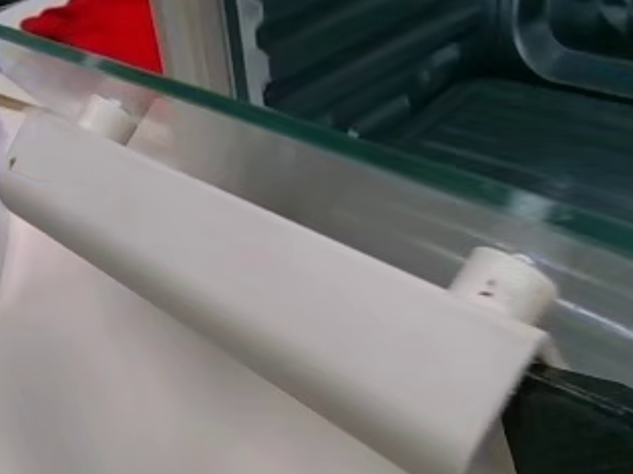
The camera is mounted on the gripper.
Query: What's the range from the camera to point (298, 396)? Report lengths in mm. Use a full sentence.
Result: The estimated depth of point (298, 396) from the camera is 114 mm.
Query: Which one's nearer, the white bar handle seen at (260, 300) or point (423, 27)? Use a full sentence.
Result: Of the white bar handle seen at (260, 300) and point (423, 27), the one in front from the camera's view is the white bar handle seen at (260, 300).
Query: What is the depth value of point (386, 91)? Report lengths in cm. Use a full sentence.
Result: From where the picture was taken, point (386, 91) is about 33.8 cm away.
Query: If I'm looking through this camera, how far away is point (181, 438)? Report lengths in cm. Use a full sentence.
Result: Point (181, 438) appears at a camera distance of 25.5 cm.
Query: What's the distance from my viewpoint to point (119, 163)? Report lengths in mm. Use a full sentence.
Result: Point (119, 163) has a depth from the camera of 144 mm.
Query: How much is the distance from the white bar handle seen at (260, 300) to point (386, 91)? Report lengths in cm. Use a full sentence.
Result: As the crow flies, the white bar handle seen at (260, 300) to point (386, 91) is 23.4 cm.
